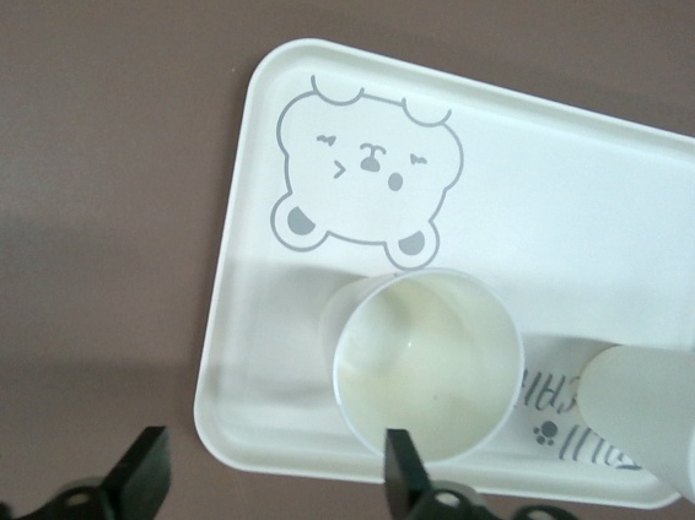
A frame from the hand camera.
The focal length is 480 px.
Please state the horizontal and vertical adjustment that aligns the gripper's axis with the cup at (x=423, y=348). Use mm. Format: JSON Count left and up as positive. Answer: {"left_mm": -75, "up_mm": 17}
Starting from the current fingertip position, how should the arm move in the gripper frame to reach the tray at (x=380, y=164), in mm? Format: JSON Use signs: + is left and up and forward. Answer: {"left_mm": -49, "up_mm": 117, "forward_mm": 99}
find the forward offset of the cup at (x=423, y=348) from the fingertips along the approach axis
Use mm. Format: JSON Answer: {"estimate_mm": 103}
